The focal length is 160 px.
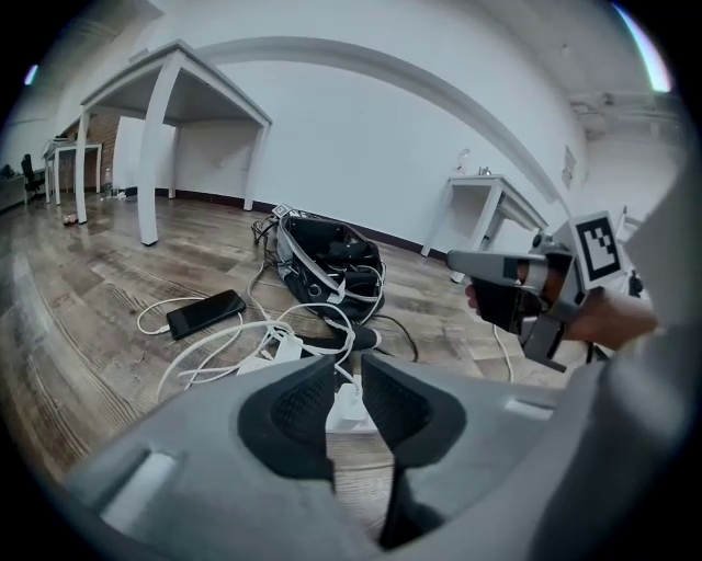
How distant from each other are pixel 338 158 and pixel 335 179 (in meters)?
0.17

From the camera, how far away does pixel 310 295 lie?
39.5 cm

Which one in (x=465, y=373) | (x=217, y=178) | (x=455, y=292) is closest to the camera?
(x=465, y=373)

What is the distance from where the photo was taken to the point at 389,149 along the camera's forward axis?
1.10m

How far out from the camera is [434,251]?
1.53 meters

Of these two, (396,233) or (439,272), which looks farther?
(396,233)

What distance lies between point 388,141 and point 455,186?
68.6 cm

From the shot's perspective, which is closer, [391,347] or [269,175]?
[391,347]

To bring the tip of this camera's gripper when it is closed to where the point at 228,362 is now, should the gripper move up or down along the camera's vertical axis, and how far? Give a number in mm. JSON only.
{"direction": "down", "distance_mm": 93}

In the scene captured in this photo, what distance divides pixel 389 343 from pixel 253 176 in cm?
148.4

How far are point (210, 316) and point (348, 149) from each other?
1.38m

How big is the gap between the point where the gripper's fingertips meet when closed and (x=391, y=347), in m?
0.30

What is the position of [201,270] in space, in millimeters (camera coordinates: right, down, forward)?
(-459, -22, 408)

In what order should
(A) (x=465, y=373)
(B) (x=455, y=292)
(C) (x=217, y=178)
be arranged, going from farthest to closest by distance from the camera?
(C) (x=217, y=178)
(B) (x=455, y=292)
(A) (x=465, y=373)

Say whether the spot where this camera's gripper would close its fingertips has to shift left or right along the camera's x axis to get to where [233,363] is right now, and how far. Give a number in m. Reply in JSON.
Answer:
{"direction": "left", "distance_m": 0.209}

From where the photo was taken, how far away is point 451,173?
118.9cm

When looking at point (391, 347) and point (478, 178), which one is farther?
point (478, 178)

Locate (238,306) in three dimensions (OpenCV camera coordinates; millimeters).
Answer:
(-251, 66, 327)

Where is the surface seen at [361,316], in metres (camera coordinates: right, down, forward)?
(0.027, 0.096, 0.399)

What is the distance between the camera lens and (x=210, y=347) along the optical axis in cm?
23.3

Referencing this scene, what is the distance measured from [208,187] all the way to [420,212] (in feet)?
6.31

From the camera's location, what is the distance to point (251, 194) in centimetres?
116.7

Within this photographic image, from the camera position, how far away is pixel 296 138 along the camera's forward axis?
1027 mm

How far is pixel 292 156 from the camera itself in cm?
109.0

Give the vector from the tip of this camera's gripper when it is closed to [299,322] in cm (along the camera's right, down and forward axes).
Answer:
(-12.6, 5.4, 26.0)

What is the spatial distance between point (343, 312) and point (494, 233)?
6.466 ft

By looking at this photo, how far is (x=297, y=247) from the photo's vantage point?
0.41 metres
